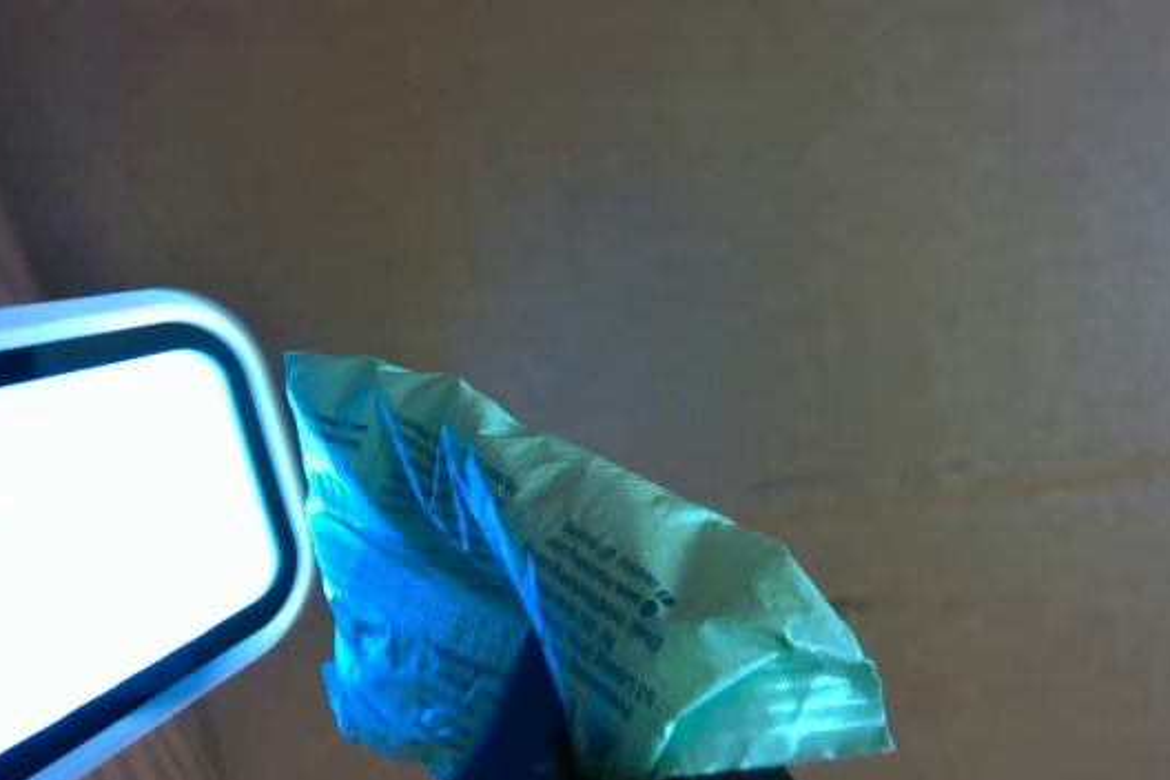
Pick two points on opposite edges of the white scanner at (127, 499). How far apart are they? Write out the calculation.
True span: about 8.9 cm
Edges: (127, 293), (127, 745)
Apparent span = 745 - 293 = 452 px
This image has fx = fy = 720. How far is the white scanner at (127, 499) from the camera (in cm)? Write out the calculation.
Depth = focal length * true span / apparent span = 720 * 8.9 / 452 = 14.2 cm
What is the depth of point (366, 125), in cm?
22.1
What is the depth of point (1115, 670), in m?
0.235
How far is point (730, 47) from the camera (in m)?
0.207
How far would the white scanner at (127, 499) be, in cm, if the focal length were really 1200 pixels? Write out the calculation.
Depth = focal length * true span / apparent span = 1200 * 8.9 / 452 = 23.6 cm
